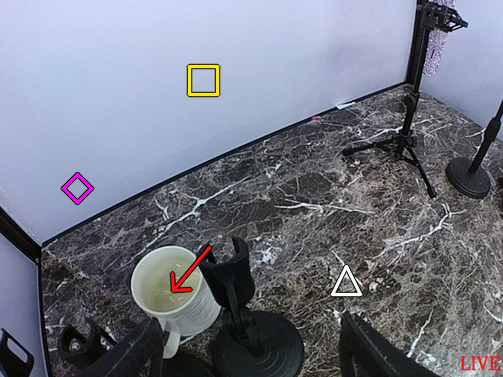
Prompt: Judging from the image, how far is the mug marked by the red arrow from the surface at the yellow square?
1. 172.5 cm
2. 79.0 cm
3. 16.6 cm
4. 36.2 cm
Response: 4.

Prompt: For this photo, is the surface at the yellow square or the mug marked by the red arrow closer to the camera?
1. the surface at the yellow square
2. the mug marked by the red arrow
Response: 2.

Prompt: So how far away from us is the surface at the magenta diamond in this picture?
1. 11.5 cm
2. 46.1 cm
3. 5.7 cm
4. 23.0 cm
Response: 2.

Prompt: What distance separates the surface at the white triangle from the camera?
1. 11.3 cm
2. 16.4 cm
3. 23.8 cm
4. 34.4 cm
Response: 4.

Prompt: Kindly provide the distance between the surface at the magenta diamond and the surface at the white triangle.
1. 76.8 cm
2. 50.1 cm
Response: 2.

